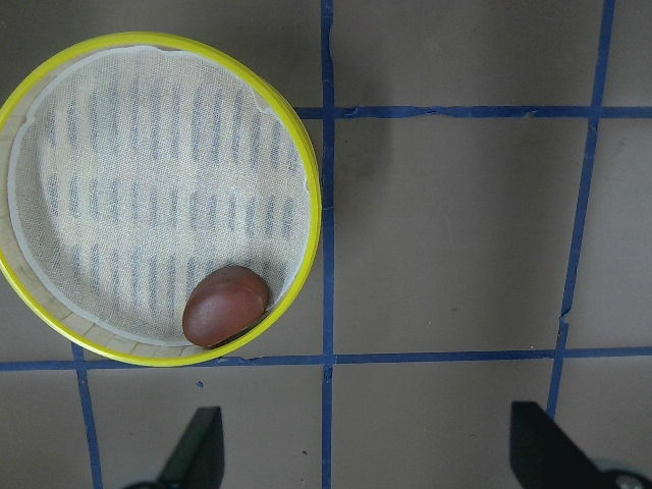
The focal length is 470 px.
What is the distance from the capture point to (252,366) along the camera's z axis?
473mm

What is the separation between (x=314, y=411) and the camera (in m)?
0.489

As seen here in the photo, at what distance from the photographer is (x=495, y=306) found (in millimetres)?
464

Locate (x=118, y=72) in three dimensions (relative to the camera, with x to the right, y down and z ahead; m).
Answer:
(-0.139, -0.114, 0.313)

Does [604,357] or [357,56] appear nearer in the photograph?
[357,56]

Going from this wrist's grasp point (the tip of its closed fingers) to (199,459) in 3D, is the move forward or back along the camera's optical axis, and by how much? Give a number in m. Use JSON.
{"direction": "back", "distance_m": 0.040}

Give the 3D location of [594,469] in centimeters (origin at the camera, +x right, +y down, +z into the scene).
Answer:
(6.3, 5.3, 11.1)

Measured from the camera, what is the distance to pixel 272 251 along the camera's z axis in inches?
13.77

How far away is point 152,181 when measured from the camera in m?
0.337

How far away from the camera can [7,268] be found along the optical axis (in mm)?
320

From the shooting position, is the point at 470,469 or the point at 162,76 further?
the point at 470,469

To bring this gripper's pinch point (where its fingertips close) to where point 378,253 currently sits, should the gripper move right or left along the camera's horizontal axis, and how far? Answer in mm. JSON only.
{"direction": "right", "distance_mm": 36}

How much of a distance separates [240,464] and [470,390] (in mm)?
253

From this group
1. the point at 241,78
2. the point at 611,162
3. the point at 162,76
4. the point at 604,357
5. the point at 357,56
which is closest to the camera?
the point at 241,78

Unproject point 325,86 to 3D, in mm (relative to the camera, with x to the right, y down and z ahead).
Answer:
(-2, -135, 403)

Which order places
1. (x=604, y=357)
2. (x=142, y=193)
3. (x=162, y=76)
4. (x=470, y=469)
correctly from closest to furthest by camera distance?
(x=162, y=76), (x=142, y=193), (x=604, y=357), (x=470, y=469)

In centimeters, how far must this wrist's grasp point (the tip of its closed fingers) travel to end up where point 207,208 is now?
22.4

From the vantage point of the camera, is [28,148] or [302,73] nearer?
[28,148]

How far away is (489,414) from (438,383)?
0.068 meters

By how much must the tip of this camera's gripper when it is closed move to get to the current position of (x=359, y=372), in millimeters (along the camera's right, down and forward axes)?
(19, 71, 318)

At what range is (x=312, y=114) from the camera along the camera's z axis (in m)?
0.409

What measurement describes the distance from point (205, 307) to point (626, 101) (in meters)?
0.396

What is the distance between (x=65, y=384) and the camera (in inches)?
18.56

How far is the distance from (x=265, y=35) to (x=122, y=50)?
130 millimetres

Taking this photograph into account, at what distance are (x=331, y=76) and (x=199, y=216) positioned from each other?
0.165 metres

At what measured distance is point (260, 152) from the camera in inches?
13.04

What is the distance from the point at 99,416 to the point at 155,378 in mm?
75
